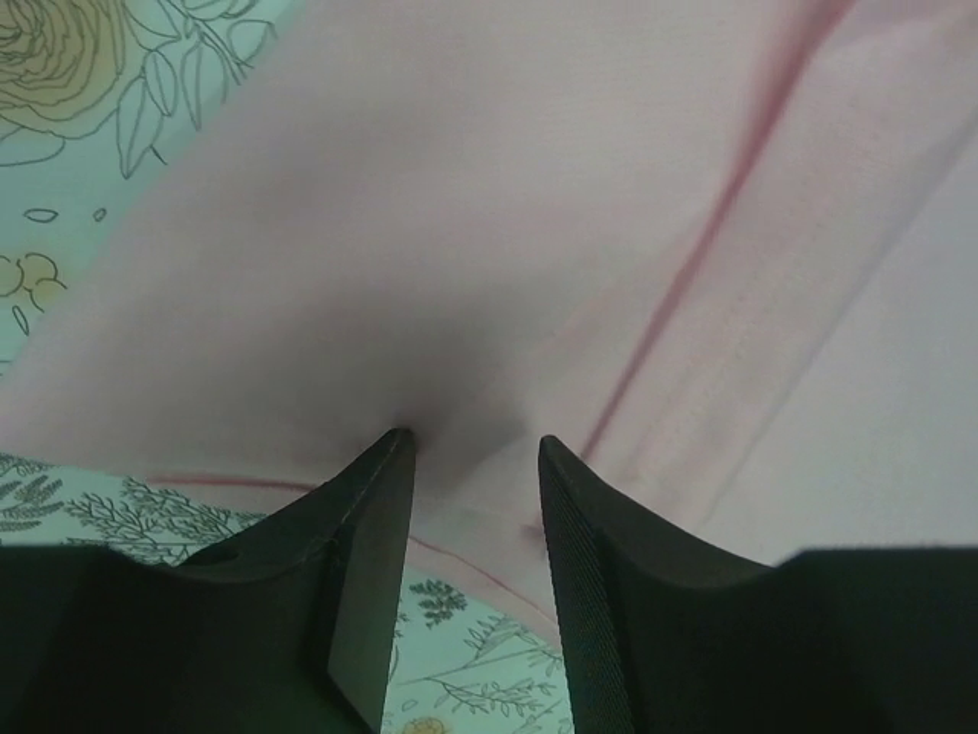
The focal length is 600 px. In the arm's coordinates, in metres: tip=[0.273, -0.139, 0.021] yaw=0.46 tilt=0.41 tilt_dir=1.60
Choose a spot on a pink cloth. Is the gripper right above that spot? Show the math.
Pink cloth: at (480, 225)
Going straight down, the gripper lands at: (464, 420)
Offset right in the picture ≈ 0.004 m
Offset up in the picture ≈ 0.051 m
Picture right, in the arm's axes = (cos(yaw), sin(yaw)) = (cos(0.46), sin(0.46)) = (0.896, 0.444)
Picture up, in the arm's axes = (-sin(yaw), cos(yaw)) = (-0.444, 0.896)
Move = offset right × picture right + offset up × picture up = 0.004 × (0.896, 0.444) + 0.051 × (-0.444, 0.896) = (-0.019, 0.047) m
Target = tip + move = (0.273, -0.139) + (-0.019, 0.047) = (0.254, -0.092) m
Distance to move = √((-0.019)² + 0.047²) = 0.051 m
Lined up (within 0.02 m)? 0.051 ≥ 0.02, so no
